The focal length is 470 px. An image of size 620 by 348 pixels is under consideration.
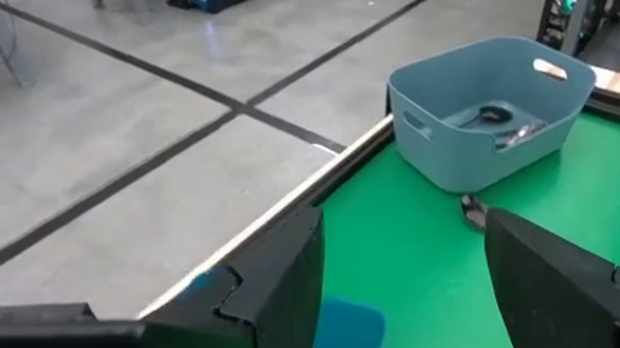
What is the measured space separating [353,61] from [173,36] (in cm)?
120.8

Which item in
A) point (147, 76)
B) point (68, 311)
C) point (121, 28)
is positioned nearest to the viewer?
point (68, 311)

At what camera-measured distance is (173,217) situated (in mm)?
1791

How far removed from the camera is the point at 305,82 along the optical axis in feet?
8.12

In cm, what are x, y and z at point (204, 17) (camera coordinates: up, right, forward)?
(107.4, -71.4, 323.9)

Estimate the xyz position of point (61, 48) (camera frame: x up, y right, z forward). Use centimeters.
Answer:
(77.7, -151.7, 299.1)

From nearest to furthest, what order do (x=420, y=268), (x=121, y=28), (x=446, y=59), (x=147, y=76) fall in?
(x=420, y=268) < (x=446, y=59) < (x=147, y=76) < (x=121, y=28)

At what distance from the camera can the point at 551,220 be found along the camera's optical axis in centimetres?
55.2

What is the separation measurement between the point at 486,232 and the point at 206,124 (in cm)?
221.6

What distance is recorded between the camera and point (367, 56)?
2646 millimetres

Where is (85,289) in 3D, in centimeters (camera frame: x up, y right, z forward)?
(-36.5, -70.5, 158.0)

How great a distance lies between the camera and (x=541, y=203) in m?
0.57

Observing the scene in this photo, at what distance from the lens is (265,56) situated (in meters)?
2.73

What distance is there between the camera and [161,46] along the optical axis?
9.614ft

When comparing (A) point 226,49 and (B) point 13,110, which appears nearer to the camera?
(B) point 13,110

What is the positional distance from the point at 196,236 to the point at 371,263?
4.191ft

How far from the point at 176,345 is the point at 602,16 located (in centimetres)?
291.9

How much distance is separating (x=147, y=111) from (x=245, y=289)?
8.045 feet

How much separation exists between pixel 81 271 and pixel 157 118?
2.915 ft

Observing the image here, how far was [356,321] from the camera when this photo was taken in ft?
1.37

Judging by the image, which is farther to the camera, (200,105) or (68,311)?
(200,105)

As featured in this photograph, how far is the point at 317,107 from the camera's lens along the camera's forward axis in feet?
7.48

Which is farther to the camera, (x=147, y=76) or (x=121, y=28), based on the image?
(x=121, y=28)
